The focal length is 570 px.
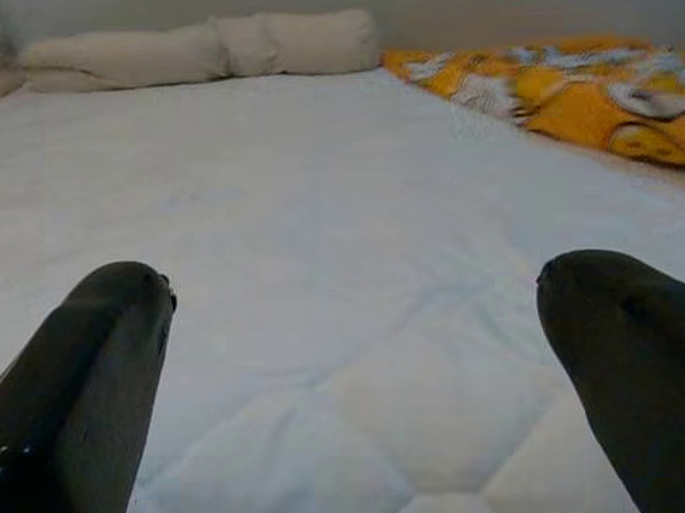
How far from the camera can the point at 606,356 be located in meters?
0.086

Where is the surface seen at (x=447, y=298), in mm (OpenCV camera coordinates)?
(80, 32, 442)

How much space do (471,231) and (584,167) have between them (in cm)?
24.2

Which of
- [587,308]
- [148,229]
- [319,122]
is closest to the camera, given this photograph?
[587,308]

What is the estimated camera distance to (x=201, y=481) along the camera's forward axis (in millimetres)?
322

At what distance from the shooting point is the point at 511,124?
88.2cm

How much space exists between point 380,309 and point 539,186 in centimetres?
31.7

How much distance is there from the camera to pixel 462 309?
0.427 metres

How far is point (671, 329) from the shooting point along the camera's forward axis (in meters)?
0.074

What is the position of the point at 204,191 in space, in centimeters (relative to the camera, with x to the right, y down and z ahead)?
(-16.5, -7.7, 67.4)

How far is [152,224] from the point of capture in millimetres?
594

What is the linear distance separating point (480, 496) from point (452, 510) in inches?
0.69

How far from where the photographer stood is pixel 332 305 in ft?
1.447

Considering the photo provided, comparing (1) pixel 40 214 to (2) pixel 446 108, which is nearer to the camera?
(1) pixel 40 214

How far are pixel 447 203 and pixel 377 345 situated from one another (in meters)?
0.264

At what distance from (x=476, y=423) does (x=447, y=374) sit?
38 mm

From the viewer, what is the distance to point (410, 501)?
12.53 inches

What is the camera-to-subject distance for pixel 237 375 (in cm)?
37.5

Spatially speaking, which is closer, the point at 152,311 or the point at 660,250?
the point at 152,311

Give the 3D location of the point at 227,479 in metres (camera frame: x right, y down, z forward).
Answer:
(-0.066, 0.127, 0.322)

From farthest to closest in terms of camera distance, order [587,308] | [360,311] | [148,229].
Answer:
[148,229]
[360,311]
[587,308]

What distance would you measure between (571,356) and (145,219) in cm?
57.1

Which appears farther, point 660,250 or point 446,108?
point 446,108
